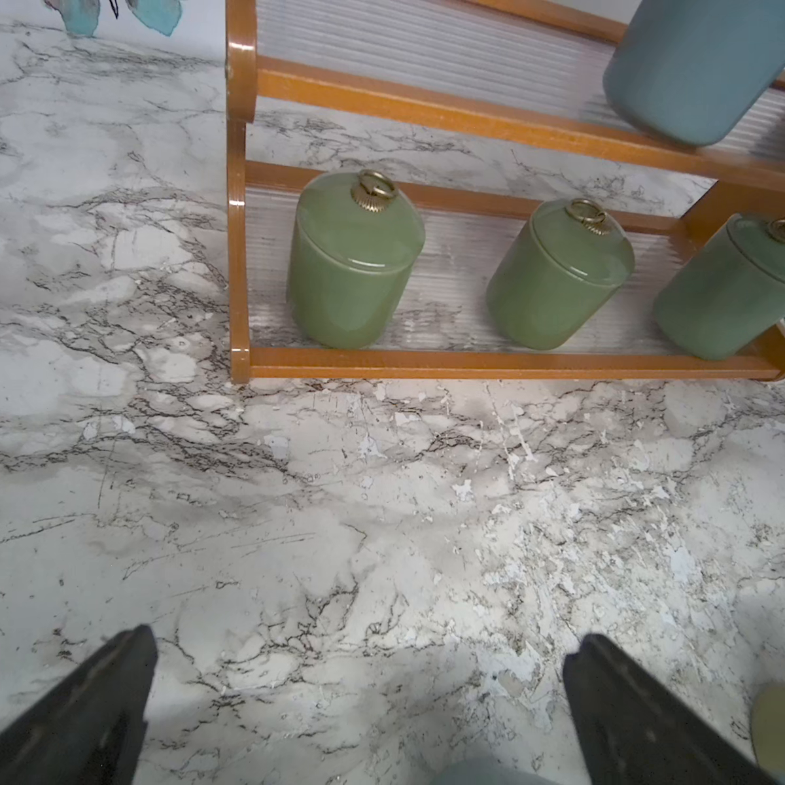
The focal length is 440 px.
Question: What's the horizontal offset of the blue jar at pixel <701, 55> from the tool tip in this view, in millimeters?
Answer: Right by 158mm.

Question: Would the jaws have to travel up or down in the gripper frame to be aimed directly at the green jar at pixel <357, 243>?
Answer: Up.

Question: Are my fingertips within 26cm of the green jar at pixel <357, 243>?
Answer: Yes.

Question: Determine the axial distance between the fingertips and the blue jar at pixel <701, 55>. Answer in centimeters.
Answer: 18.4cm.

